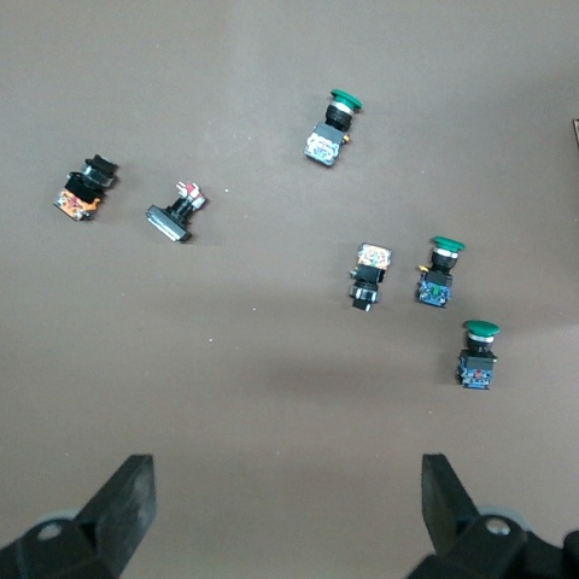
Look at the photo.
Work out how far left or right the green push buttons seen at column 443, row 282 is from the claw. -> right by 15.6 centimetres
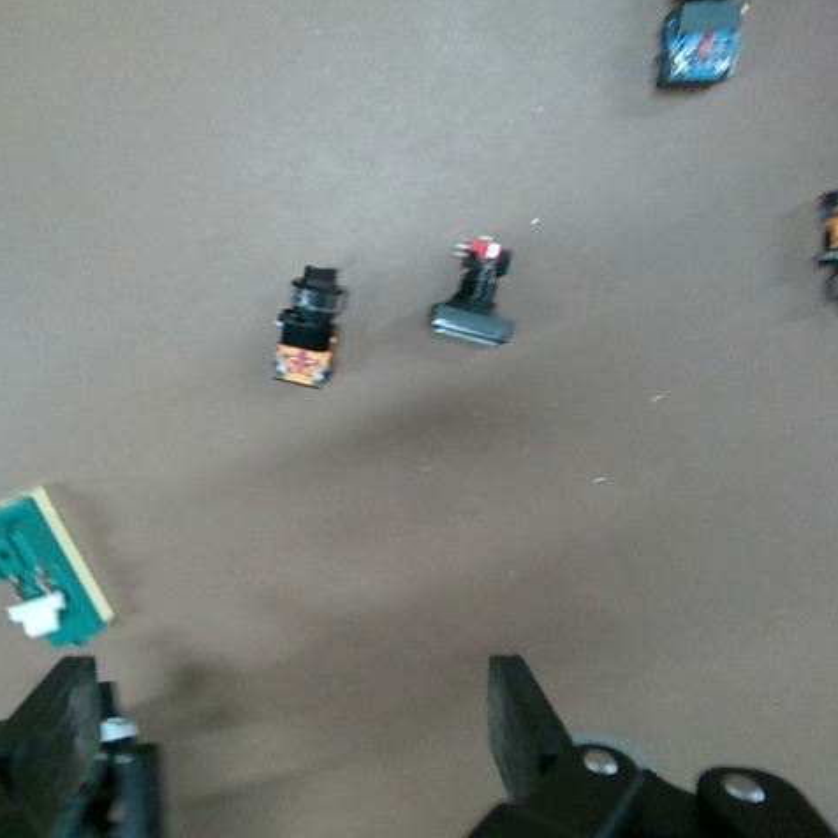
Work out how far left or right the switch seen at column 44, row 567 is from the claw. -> left by 20.1 centimetres
